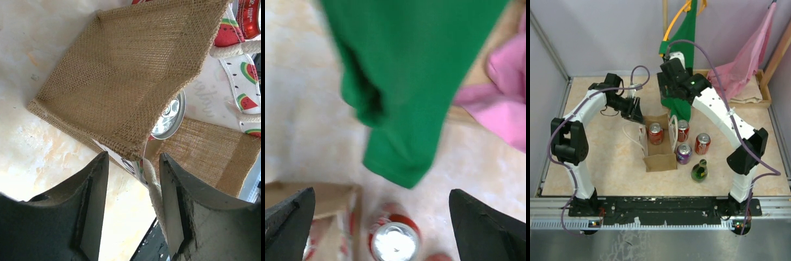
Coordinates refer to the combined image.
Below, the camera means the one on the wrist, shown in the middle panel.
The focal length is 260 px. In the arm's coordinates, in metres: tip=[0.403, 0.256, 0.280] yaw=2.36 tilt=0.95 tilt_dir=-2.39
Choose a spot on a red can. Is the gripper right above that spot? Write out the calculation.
Red can: pixel (395, 242)
Going straight down, the gripper lands at: (375, 184)
Error right in the picture ≈ 0.021 m
Error up in the picture ≈ -0.064 m
Picture right, in the arm's axes = (cos(yaw), sin(yaw)) = (cos(2.36), sin(2.36)) = (-0.710, 0.704)
Picture up, in the arm's axes = (-sin(yaw), cos(yaw)) = (-0.704, -0.710)
Move = error right × picture right + error up × picture up = 0.021 × (-0.710, 0.704) + (-0.064) × (-0.704, -0.710) = (0.030, 0.060) m
Target = tip + move = (0.403, 0.256) + (0.030, 0.060) = (0.433, 0.316) m
Distance to move = √(0.030² + 0.060²) = 0.067 m
Lined up (within 0.02 m)? 0.067 ≥ 0.02, so no
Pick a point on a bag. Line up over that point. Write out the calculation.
Bag: pixel (330, 198)
Going straight down, the gripper lands at: (375, 184)
Error right in the picture ≈ -0.059 m
Error up in the picture ≈ -0.017 m
Picture right, in the arm's axes = (cos(yaw), sin(yaw)) = (cos(2.36), sin(2.36)) = (-0.710, 0.704)
Picture up, in the arm's axes = (-sin(yaw), cos(yaw)) = (-0.704, -0.710)
Move = error right × picture right + error up × picture up = -0.059 × (-0.710, 0.704) + (-0.017) × (-0.704, -0.710) = (0.054, -0.029) m
Target = tip + move = (0.403, 0.256) + (0.054, -0.029) = (0.457, 0.227) m
Distance to move = √(0.054² + (-0.029)²) = 0.061 m
Already lined up (within 0.02 m)? 0.061 ≥ 0.02, so no
